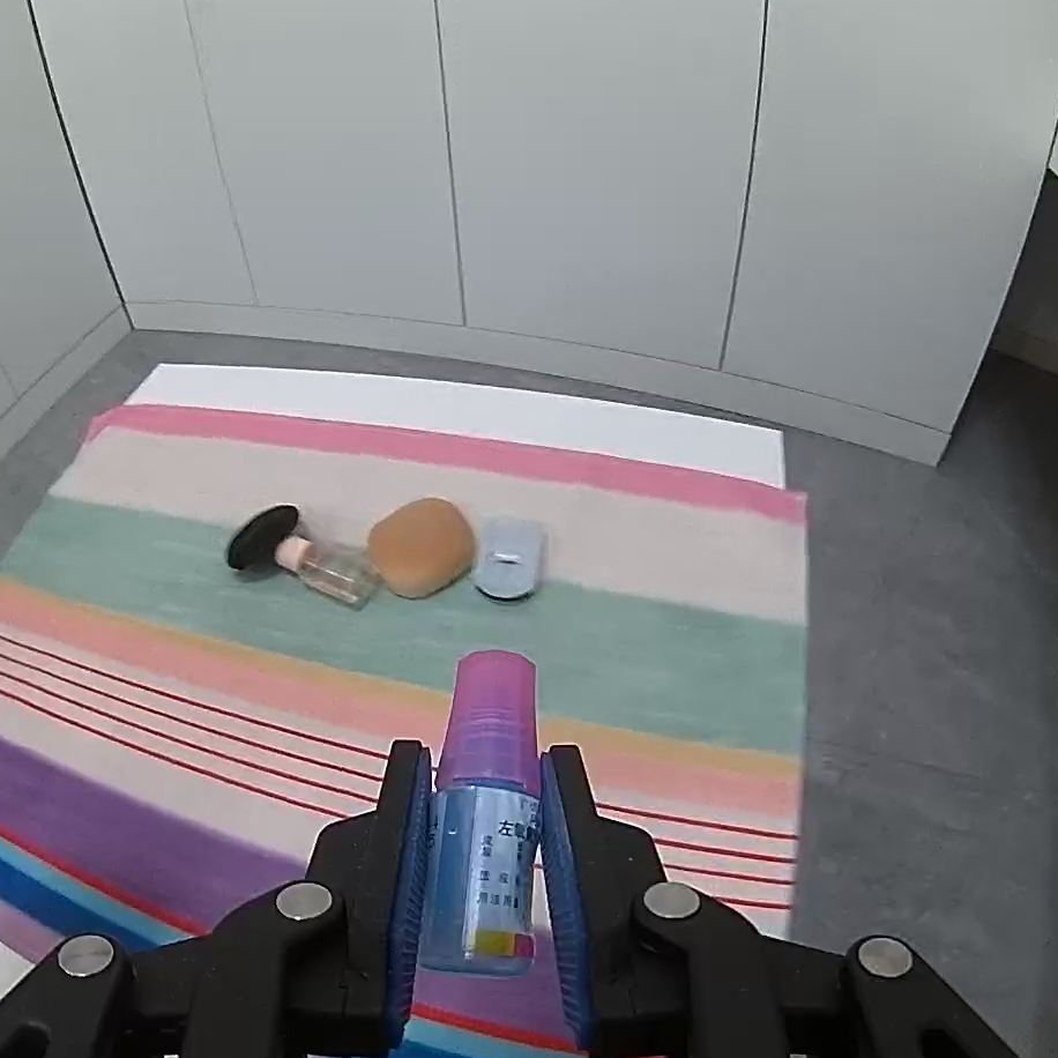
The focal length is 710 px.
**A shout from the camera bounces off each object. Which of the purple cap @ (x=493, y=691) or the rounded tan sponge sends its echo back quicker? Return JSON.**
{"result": "the purple cap"}

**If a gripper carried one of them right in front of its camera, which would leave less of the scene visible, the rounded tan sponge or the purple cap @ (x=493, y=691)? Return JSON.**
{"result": "the rounded tan sponge"}

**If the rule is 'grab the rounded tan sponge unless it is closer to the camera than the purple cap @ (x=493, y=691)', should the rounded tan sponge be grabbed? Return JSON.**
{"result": "yes"}

